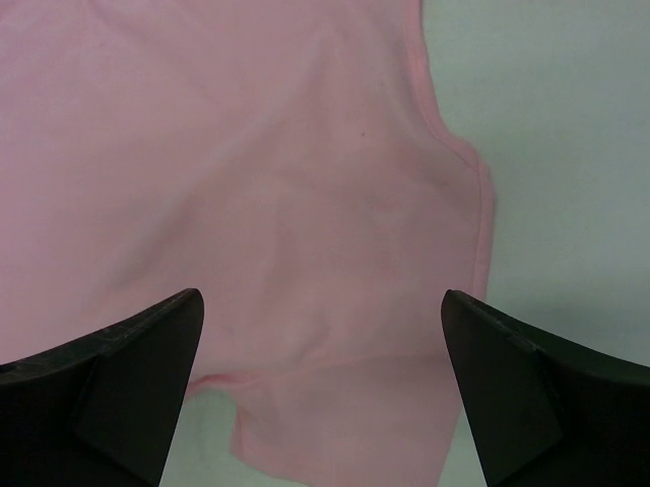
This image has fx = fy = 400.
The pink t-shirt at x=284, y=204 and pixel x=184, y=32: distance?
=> Around 18.1 centimeters.
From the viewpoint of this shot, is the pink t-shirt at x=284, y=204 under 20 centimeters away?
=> No.
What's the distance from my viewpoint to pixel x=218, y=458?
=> Around 31.0 centimeters.
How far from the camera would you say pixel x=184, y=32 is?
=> Around 34.5 centimeters.
